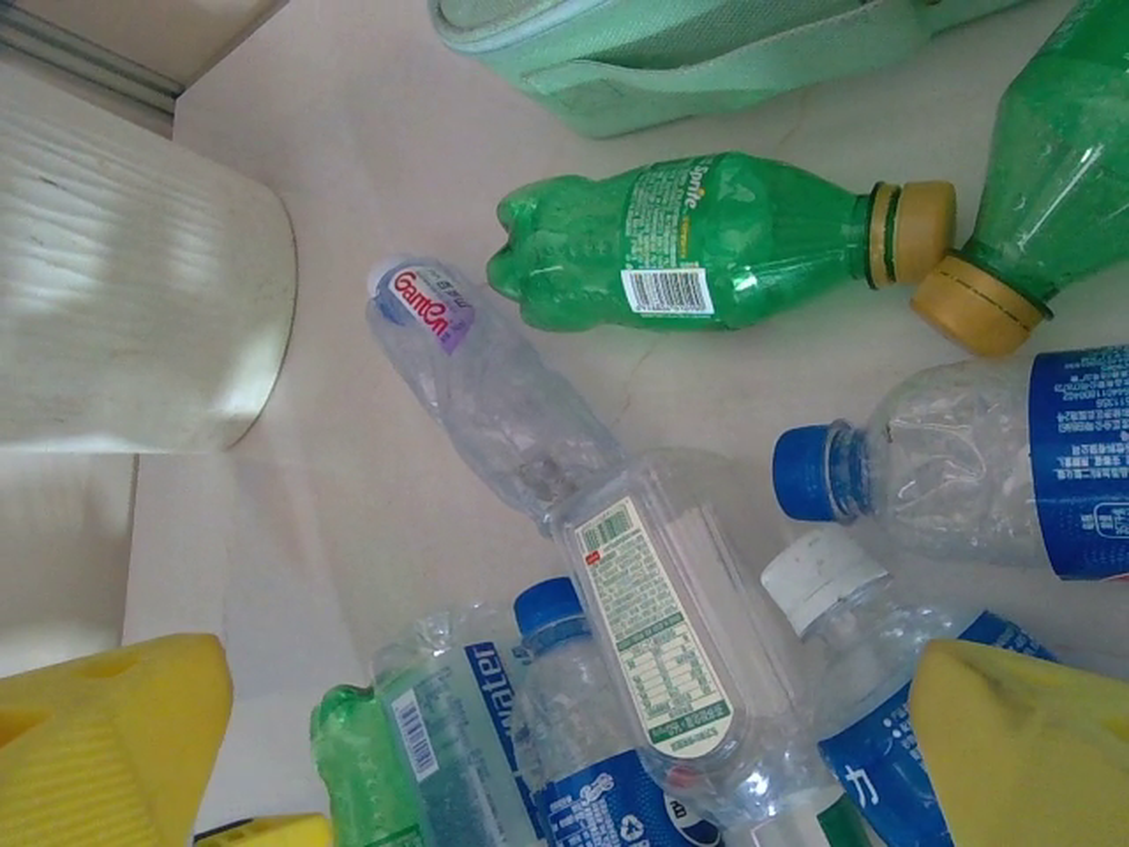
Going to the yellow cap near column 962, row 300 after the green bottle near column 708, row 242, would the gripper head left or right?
Right.

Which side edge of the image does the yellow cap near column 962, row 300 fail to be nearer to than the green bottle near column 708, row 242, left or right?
Left.

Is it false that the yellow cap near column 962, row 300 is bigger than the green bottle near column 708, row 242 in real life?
Yes.

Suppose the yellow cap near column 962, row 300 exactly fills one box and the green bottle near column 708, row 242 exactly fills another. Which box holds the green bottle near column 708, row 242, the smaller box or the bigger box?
The bigger box.

